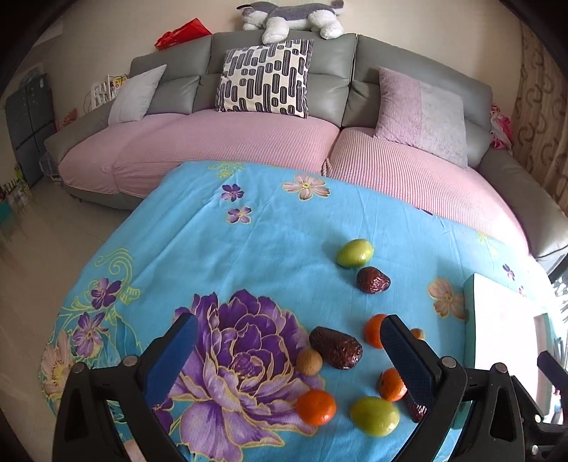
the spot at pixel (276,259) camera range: 11.2 in
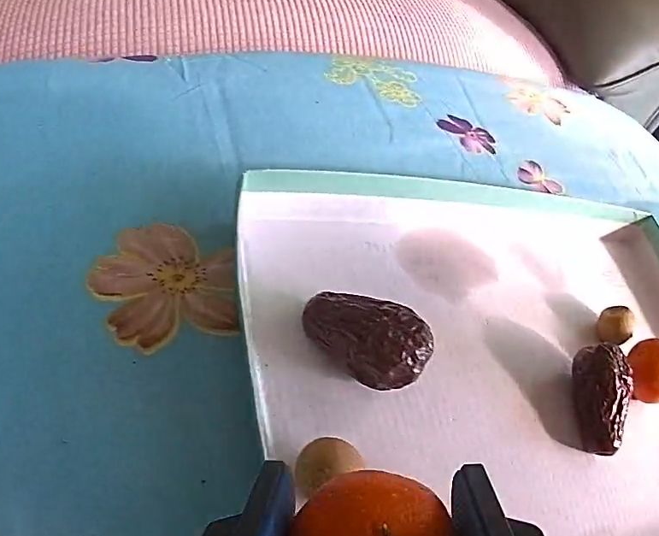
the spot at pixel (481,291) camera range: 10.8 in
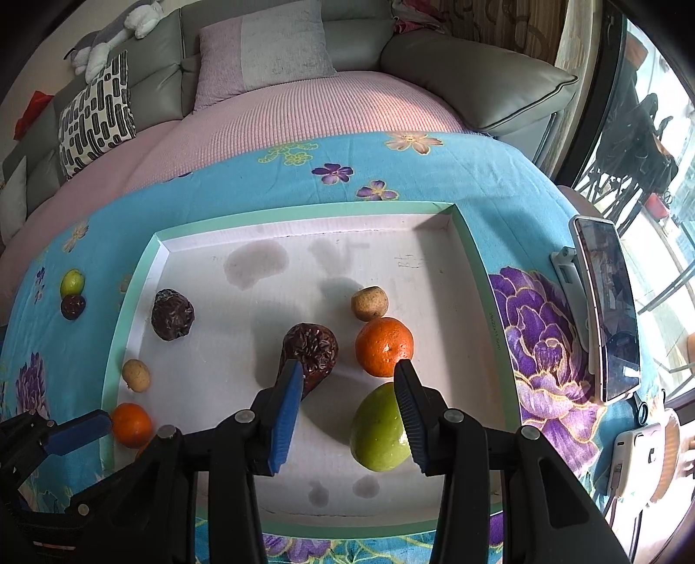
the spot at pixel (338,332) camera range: 7.3 in
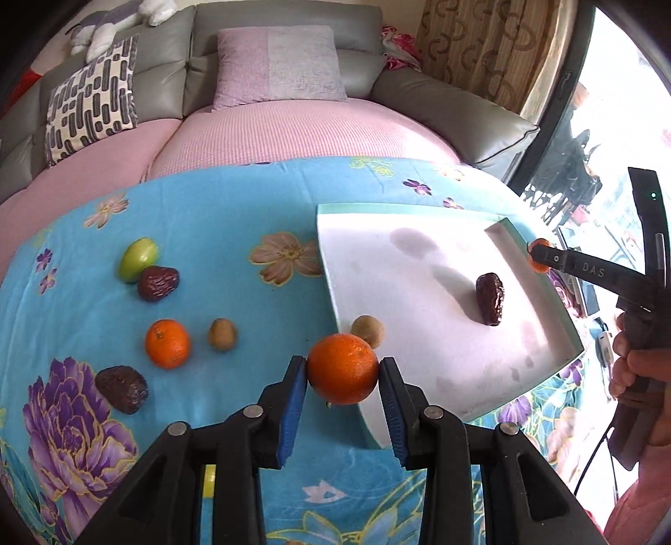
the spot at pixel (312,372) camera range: 4.4 in
